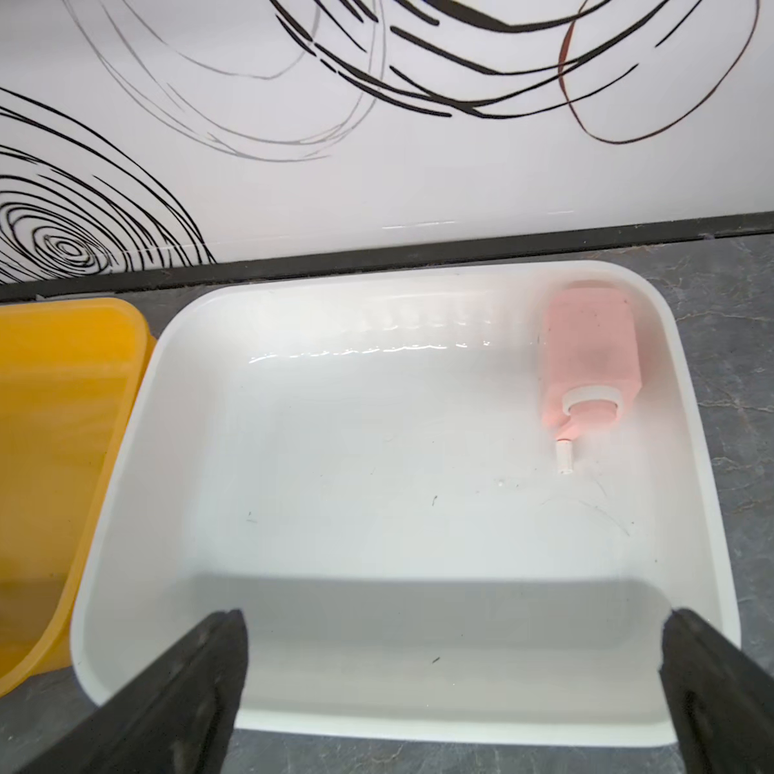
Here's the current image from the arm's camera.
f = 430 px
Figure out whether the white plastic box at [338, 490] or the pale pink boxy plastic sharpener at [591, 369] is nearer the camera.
The pale pink boxy plastic sharpener
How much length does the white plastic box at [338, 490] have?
35.6 cm
